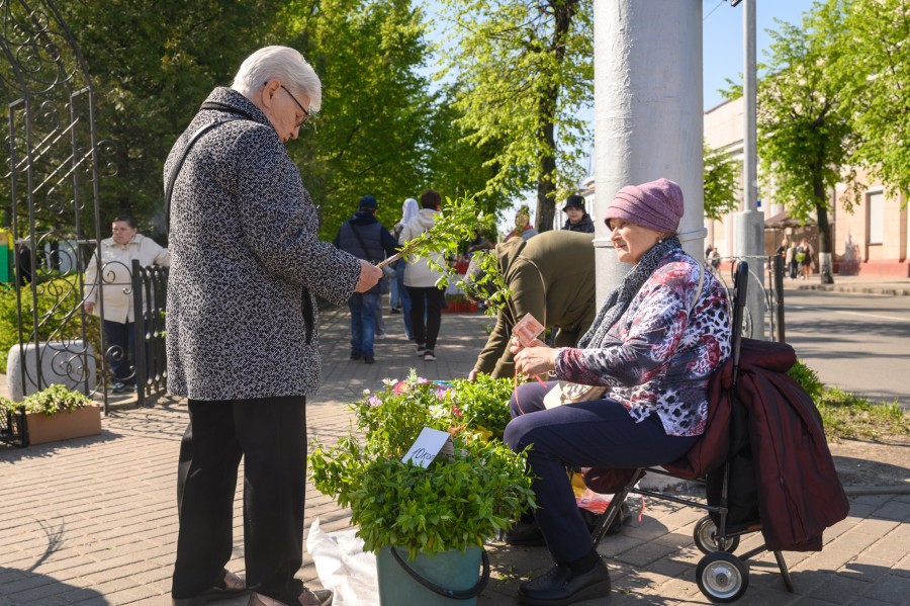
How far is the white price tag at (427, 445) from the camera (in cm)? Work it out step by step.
Edges: (403, 456), (453, 455)
Real size ≈ 18.0 cm
Size in pixels = √((453 - 403)² + (456 - 455)²) = 50 px
Focal length ≈ 890 px
Depth = focal length × real size / size in pixels = 890 × 18.0 / 50 = 320.4 cm
